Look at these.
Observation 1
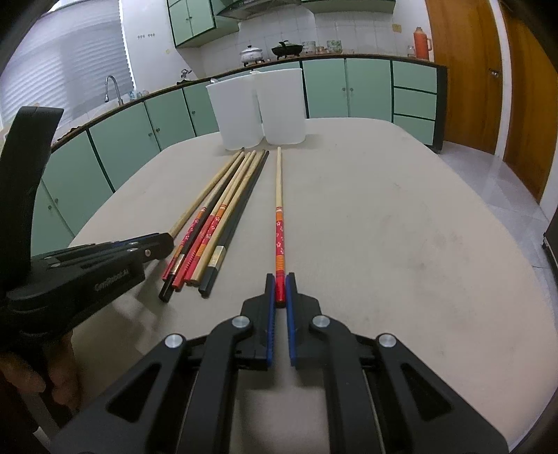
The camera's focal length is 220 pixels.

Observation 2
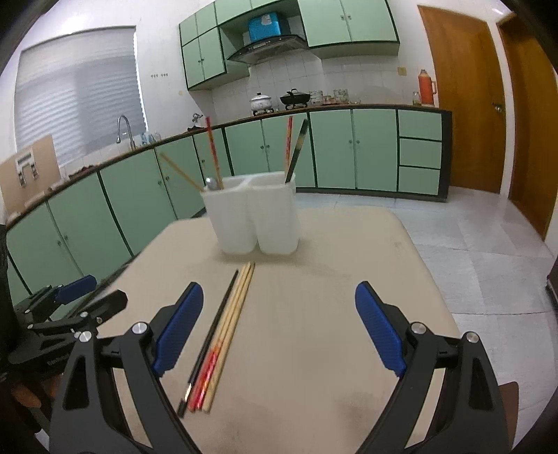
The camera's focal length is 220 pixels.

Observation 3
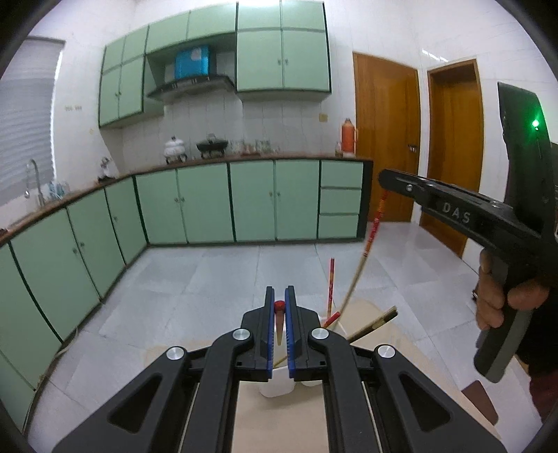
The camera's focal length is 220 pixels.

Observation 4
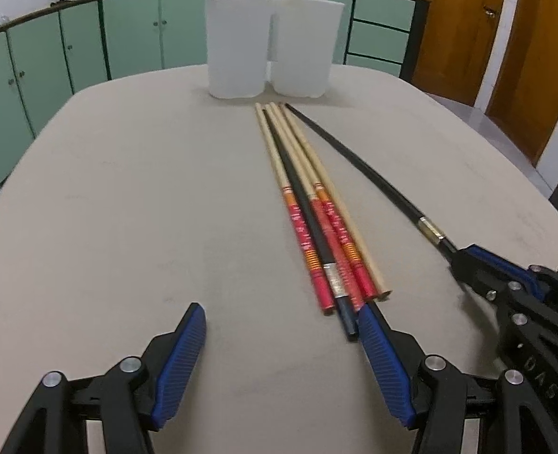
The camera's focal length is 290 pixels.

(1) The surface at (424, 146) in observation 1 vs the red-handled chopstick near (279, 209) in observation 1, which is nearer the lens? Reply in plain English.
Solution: That's the red-handled chopstick near (279, 209) in observation 1.
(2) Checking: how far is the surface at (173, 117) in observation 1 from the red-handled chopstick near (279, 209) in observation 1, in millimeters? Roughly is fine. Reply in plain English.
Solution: About 1771mm apart.
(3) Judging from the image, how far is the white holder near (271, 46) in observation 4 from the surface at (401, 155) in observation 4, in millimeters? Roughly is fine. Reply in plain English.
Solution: Estimated: 181mm.
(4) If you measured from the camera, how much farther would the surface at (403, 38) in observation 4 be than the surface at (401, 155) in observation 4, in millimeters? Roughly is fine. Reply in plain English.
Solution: Approximately 1153mm.
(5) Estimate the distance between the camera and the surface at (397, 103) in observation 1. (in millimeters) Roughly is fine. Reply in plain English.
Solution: I'd say 1276mm.
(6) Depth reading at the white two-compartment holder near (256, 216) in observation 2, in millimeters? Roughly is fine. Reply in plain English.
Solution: Close to 331mm.
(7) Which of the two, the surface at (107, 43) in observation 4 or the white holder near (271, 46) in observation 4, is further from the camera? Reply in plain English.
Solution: Probably the surface at (107, 43) in observation 4.
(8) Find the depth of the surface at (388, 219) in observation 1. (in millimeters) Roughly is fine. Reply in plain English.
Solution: It's 160mm away.
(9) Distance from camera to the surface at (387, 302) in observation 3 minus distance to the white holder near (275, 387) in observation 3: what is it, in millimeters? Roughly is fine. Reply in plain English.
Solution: Approximately 905mm.
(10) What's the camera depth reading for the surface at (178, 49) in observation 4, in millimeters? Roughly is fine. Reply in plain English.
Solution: Somewhere near 1560mm.
